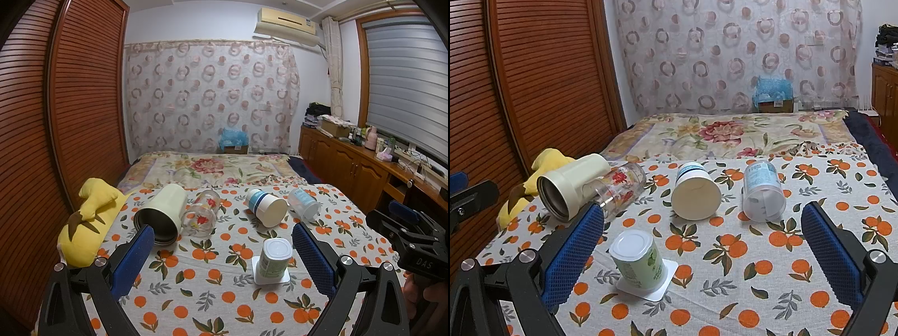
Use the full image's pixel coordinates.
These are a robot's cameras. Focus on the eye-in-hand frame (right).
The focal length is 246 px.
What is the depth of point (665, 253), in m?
0.290
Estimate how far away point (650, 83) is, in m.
2.387
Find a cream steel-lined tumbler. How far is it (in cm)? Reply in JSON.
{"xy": [570, 184], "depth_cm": 35.4}
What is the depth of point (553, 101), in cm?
101.7
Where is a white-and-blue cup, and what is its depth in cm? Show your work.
Position in the image: (696, 192)
Endpoints: (674, 186), (721, 199)
Apparent size = sqrt((721 - 674)**2 + (199 - 186)**2) = 49 px
Physical size ~ 6.8 cm
Distance = focal length * physical size / apparent size = 246 * 6.8 / 49 = 34.1 cm
